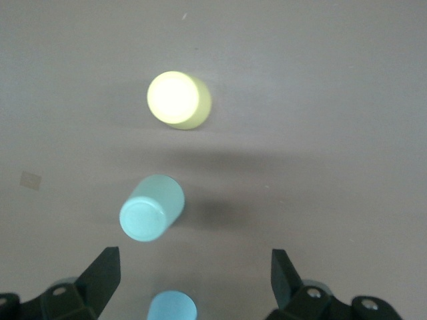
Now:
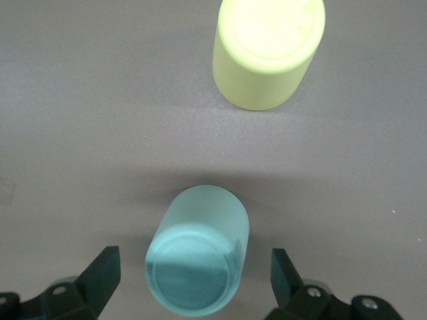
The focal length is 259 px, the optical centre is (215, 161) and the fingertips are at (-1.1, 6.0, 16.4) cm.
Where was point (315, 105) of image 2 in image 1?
[219, 125]
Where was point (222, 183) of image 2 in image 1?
[169, 174]
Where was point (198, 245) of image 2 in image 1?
[148, 209]
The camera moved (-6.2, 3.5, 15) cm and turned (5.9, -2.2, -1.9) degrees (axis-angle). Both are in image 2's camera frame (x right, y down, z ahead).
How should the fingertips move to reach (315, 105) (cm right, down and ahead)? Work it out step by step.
In image 1: (219, 125)
Lens distortion: small
With the camera's turn undone = (219, 125) rotated by (-5.9, 2.2, 1.9) degrees = (230, 152)
Parallax in x = 230 − 315 = -85 px
Pixels from centre = 230 − 215 = 15 px
Depth = (focal length × move right − pixels from centre × move ahead) ÷ parallax = (259 × (-6.2) − 15 × 15) ÷ (-85) = (-1605.8 − 225) ÷ (-85) = -1830.8 ÷ (-85) = 21.5 cm
Right of the camera = (x − centre x) × depth ÷ focal length = (315 − 215) × 21.5 ÷ 259 = 8.3 cm
Down from the camera = (y − centre y) × depth ÷ focal length = (105 − 161) × 21.5 ÷ 259 = -4.6 cm
From the fingertips = (right, down, depth) − fingertips = (8.3, -4.6, 21.5) − (-1.1, 6.0, 16.4) = (9.4, -10.6, 5.1) cm
Is that point where the fingertips would close? no
